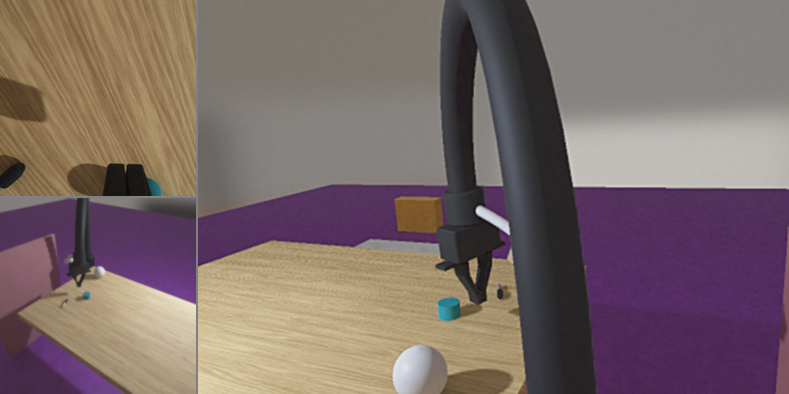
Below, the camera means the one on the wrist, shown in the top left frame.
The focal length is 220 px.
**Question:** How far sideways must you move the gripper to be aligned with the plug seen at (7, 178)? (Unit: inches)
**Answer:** 3.3in left

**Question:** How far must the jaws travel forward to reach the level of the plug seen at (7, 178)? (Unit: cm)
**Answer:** 3.0cm

